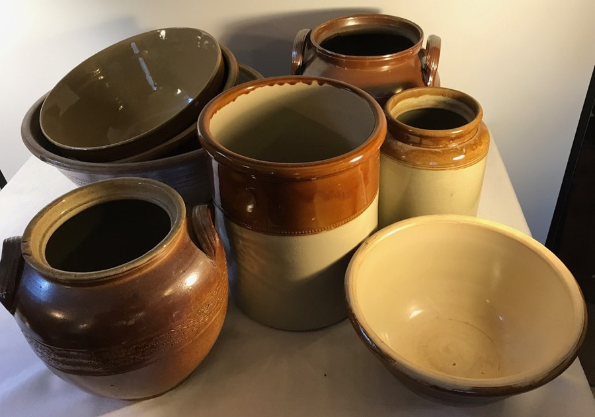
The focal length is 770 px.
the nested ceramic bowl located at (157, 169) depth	1107 mm
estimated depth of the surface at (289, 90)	1133 mm
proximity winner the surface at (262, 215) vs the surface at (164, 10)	the surface at (262, 215)
